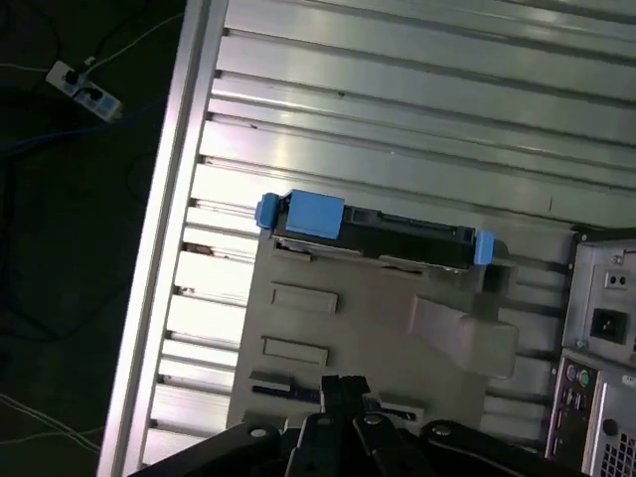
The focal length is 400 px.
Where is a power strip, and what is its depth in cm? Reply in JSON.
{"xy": [84, 88], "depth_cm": 116.5}
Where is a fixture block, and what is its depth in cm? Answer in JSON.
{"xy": [378, 318], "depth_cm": 34.3}
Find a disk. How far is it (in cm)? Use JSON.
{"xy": [378, 239], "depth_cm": 19.9}
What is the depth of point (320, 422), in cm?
11.3
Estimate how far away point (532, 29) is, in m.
0.360
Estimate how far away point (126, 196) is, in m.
1.193
